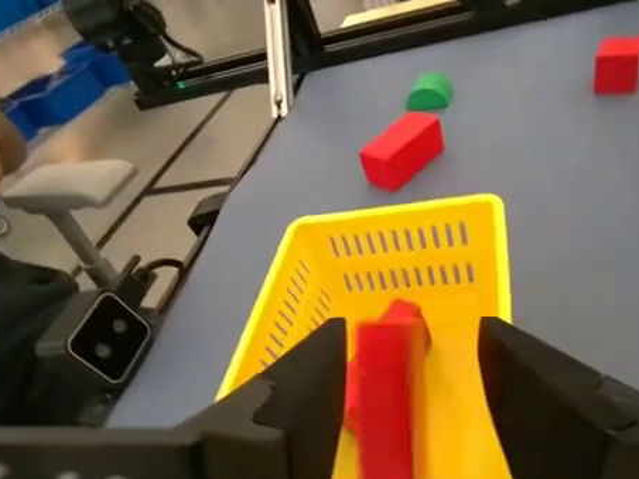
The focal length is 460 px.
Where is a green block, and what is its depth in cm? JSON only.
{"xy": [430, 92], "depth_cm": 39.7}
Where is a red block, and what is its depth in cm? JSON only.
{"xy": [409, 146], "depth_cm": 32.7}
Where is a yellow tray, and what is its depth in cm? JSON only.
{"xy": [417, 253], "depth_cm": 24.0}
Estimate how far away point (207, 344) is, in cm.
28.2
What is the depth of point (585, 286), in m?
0.230
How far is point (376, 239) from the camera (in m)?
0.240
